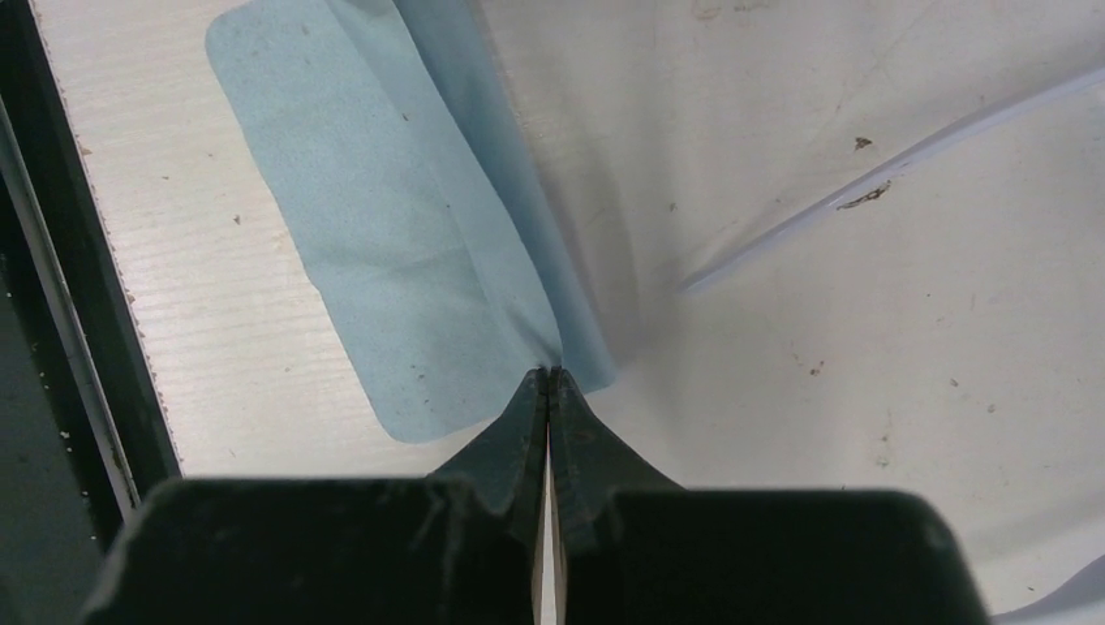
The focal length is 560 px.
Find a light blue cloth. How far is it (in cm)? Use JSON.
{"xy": [424, 276], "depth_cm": 17.4}
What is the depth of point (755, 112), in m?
0.166
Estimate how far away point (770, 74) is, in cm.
16.4
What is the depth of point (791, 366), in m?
0.182
